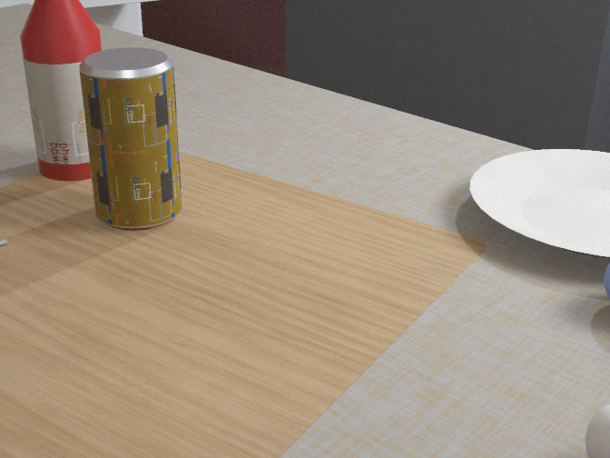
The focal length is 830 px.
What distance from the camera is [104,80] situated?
0.559 metres

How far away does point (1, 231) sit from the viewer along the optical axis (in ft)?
2.005

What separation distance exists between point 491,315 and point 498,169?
0.195 metres

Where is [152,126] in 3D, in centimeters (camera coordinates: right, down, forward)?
(-10.7, -7.2, 58.0)

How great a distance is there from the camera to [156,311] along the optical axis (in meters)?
0.520

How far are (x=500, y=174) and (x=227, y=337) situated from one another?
295 mm

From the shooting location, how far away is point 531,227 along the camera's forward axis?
618mm

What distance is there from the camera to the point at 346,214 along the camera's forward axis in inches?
25.35

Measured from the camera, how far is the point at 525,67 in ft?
5.511

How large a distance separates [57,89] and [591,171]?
441mm

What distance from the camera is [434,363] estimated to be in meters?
0.478

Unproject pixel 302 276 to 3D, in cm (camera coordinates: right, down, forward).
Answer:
(-0.2, 3.2, 56.0)

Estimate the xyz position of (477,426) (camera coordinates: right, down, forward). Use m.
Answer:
(0.089, 0.102, 0.431)

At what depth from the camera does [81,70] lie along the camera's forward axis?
57.1 cm

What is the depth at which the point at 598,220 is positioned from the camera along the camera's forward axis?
634 mm
